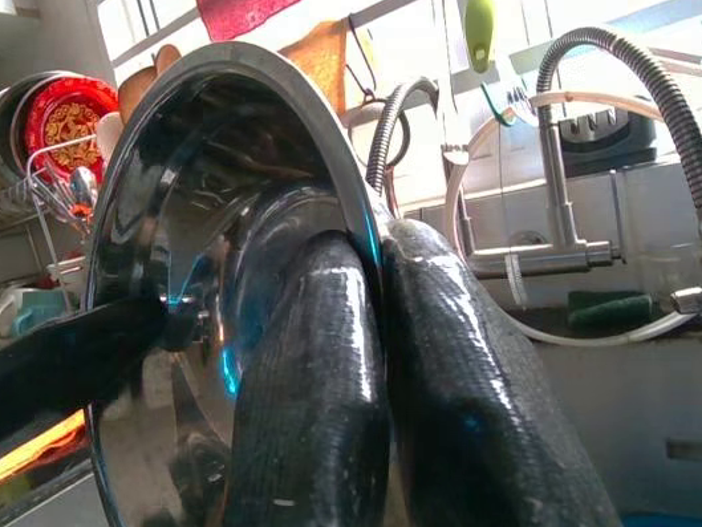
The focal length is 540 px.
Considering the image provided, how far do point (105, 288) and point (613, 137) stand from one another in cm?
44.8

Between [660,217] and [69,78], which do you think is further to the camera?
[69,78]

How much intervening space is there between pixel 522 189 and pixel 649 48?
0.213 m

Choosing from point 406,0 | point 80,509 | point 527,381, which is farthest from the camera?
point 406,0

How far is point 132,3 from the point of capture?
2.776ft

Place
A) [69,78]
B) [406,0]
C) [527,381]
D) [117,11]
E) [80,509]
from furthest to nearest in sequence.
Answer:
[117,11] → [69,78] → [406,0] → [80,509] → [527,381]

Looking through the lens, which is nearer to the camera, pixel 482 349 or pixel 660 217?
pixel 482 349

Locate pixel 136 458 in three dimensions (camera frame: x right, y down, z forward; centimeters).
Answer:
(-7.5, 6.8, 18.1)

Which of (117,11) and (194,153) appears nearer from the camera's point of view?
(194,153)

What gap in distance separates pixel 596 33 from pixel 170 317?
326 millimetres

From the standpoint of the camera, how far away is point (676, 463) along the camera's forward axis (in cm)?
43.5

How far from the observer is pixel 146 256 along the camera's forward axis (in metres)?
0.198

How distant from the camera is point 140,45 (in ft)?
2.792

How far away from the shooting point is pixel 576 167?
0.498 metres

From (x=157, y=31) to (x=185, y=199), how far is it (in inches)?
30.14

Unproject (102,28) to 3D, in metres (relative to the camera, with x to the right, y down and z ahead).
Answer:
(-0.431, -0.408, 0.895)

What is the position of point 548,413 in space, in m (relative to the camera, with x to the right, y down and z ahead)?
(0.023, 0.017, 0.062)

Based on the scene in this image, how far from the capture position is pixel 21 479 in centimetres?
43.4

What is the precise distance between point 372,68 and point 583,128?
25.5 centimetres

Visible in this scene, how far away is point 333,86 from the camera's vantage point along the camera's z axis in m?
0.634

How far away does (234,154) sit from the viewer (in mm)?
169

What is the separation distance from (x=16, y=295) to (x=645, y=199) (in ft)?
2.952

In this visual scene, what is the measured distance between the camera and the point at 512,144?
51.8 cm
